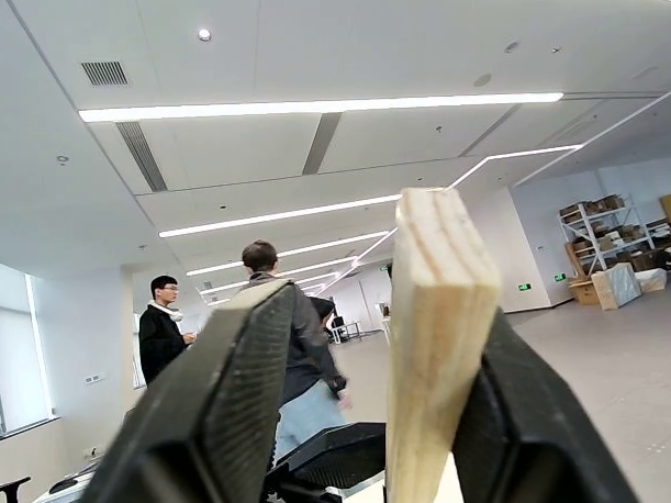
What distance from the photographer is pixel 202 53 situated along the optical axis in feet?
6.531

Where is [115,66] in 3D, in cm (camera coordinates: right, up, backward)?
(-118.5, 99.5, -191.3)

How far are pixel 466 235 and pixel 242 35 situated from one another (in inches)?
90.67

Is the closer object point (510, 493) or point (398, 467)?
point (510, 493)

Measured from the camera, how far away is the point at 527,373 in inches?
2.29

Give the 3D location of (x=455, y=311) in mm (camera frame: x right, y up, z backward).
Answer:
(22, -11, -60)

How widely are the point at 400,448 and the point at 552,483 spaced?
0.034 meters

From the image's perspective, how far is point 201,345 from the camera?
6.9 centimetres

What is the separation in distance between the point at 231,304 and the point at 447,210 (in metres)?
0.054

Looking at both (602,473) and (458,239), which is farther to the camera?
(458,239)

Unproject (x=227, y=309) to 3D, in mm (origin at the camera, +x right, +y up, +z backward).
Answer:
(-23, -13, -73)

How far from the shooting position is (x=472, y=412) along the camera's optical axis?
0.201 ft

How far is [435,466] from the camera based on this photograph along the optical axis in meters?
0.075

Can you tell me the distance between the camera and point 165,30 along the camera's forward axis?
5.960 ft

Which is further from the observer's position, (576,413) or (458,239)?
(458,239)

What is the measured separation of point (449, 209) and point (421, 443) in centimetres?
5.4

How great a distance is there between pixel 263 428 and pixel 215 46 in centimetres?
233.1

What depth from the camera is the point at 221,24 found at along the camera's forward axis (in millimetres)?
1870

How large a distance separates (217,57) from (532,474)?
2.405 metres

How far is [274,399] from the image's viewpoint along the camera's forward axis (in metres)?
0.090

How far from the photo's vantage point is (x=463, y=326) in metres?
0.060
